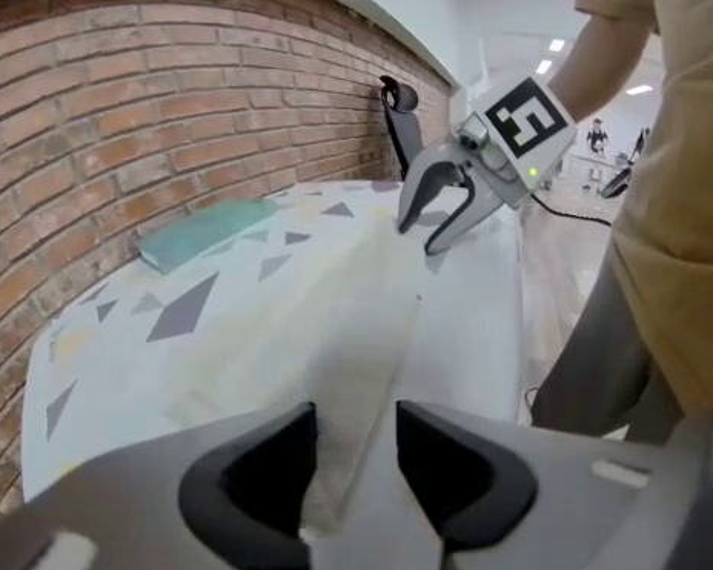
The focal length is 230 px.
**Question:** Camera-to-pixel [470, 203] range? (Unit: m) Leave out the unit.
**Answer:** 0.214

**Question:** Which one's further back, pixel [229, 235] or pixel [185, 363]?
**Answer:** pixel [229, 235]

**Question:** Compared with pixel [324, 378], is pixel [389, 283] farther from the camera?
**Answer:** yes

**Question:** Depth reading at pixel [500, 135]? (Unit: m) Leave out the unit.
**Answer:** 0.157

**Question:** Depth reading at pixel [520, 154]? (Unit: m) Leave out the unit.
**Answer:** 0.153

**Question:** I need the actual distance from pixel [470, 203] to pixel [229, 235], not the on-screen one. (Unit: m) Leave out the unit.
**Answer:** 0.382

